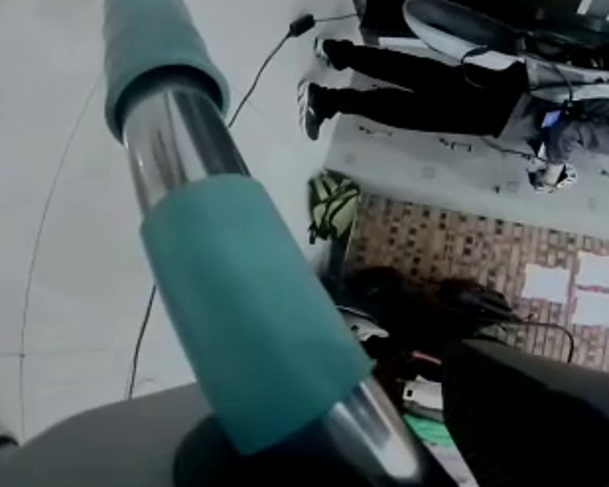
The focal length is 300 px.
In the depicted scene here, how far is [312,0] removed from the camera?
3.346 feet

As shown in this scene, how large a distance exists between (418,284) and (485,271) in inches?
16.20

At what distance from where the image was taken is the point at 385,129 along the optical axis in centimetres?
146.8

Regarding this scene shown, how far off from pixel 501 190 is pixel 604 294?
1.007m

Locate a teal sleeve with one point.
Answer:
(235, 294)

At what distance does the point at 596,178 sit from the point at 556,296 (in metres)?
0.741

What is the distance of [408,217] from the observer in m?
1.755

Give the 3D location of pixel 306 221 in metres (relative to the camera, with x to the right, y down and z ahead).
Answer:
(0.007, -0.108, 1.533)

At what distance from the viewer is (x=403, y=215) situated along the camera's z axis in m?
1.770

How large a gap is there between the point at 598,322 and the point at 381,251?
1429 millimetres

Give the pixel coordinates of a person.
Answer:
[468, 89]

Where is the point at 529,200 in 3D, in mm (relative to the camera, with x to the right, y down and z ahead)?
(1059, -184, 1138)

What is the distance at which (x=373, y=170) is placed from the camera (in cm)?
147.2

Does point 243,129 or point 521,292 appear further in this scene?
point 521,292

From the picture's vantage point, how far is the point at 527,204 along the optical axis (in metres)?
1.142

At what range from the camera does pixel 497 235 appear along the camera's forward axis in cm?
151.5

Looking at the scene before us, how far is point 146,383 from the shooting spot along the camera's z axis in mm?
838

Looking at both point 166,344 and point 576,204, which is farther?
point 576,204

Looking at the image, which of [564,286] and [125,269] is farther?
[564,286]
